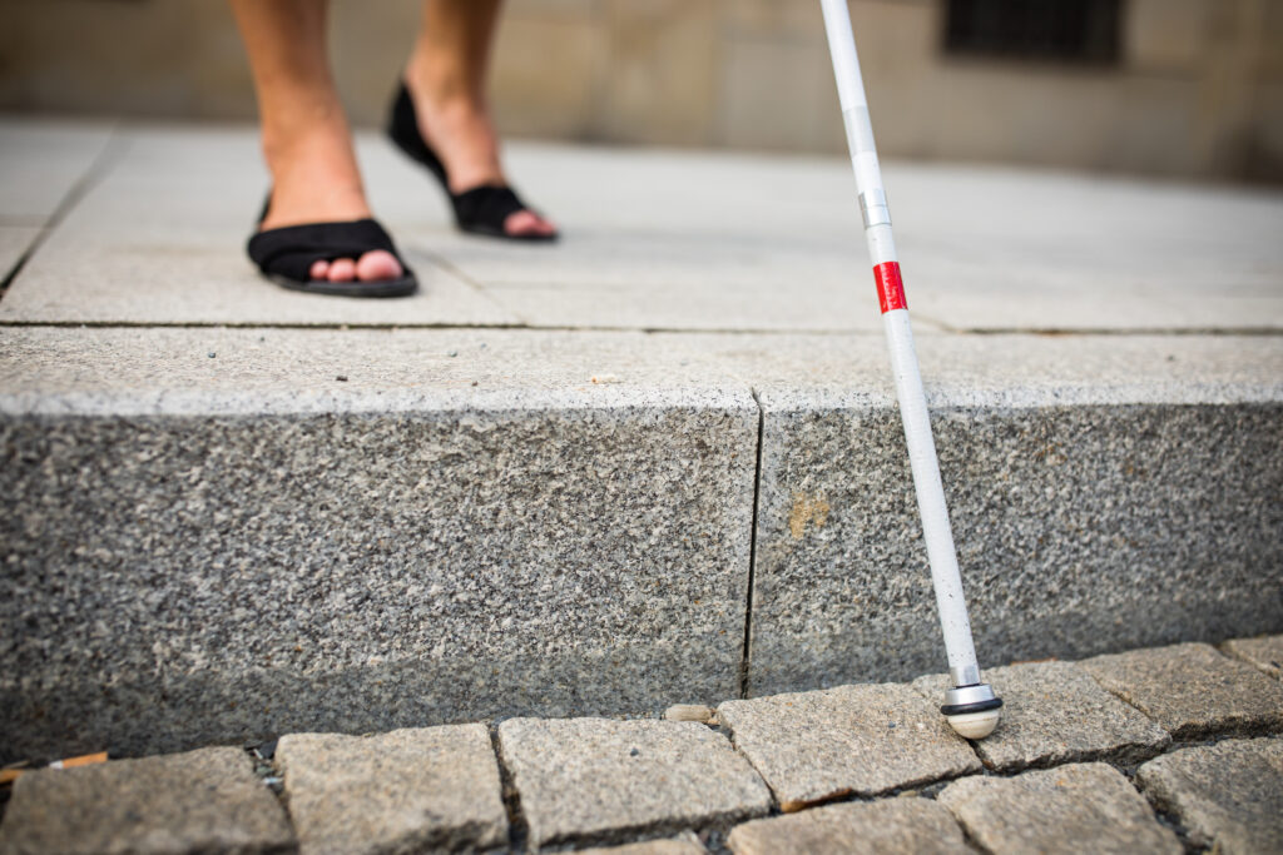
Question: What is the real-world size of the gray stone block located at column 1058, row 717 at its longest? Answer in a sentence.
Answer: The physical length of the gray stone block located at column 1058, row 717 comes to roughly 125 mm.

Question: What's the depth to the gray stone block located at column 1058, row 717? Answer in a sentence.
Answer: The range from the camera to the gray stone block located at column 1058, row 717 is 751 mm.

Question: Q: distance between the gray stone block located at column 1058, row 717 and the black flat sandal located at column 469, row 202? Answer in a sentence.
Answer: The distance of the gray stone block located at column 1058, row 717 from the black flat sandal located at column 469, row 202 is about 614 mm.

